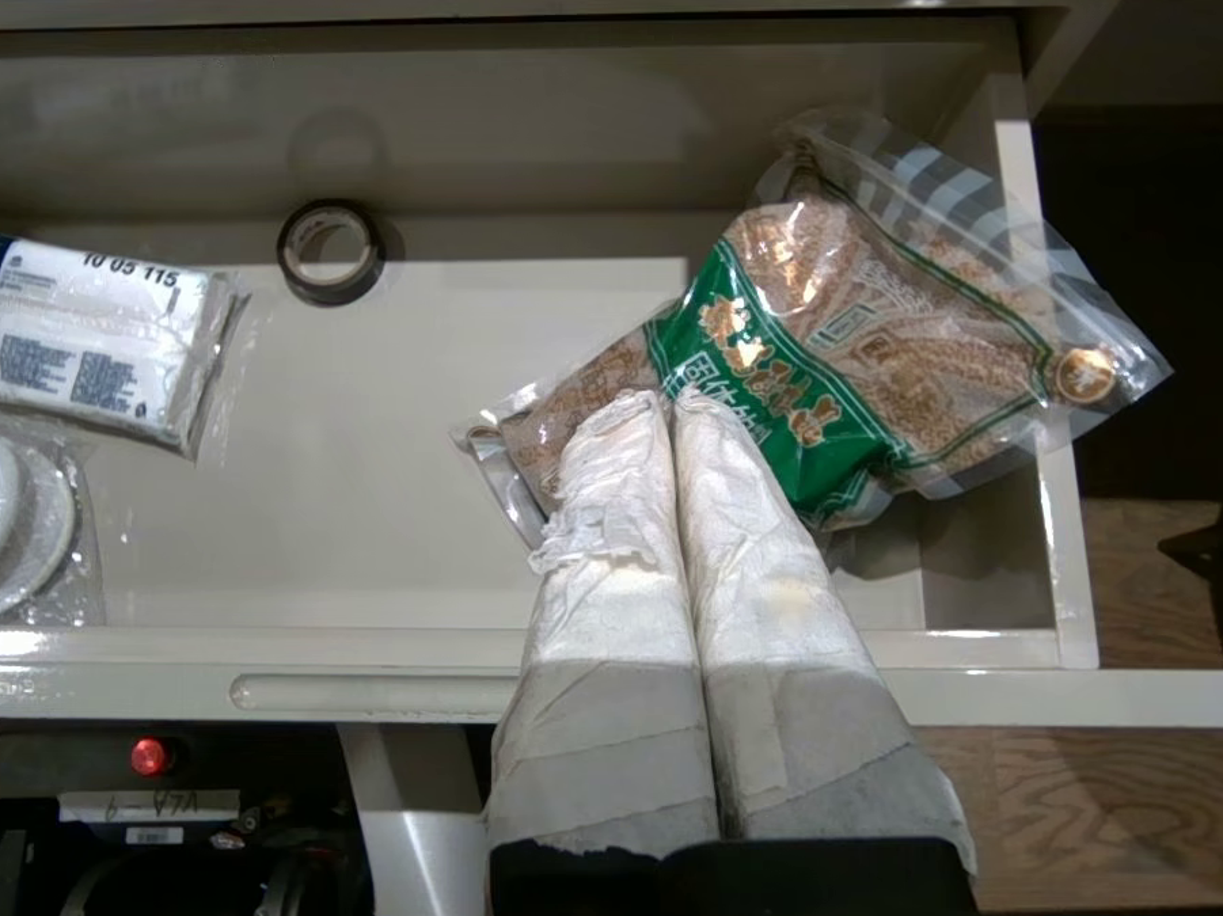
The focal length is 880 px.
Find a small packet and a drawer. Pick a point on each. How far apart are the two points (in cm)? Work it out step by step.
Small packet: pixel (35, 325), depth ~ 48.9 cm
Drawer: pixel (554, 148), depth ~ 46.7 cm
Gap in the image plane ~ 30.9 cm
Depth gap = 48.9 - 46.7 = 2.2 cm
Distance = sqrt(gap in the image plane**2 + depth gap**2) = sqrt(30.9**2 + 2.2**2) = 31.0 cm
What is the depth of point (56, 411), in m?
0.493
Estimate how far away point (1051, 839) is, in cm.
82.2
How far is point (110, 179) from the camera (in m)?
0.495
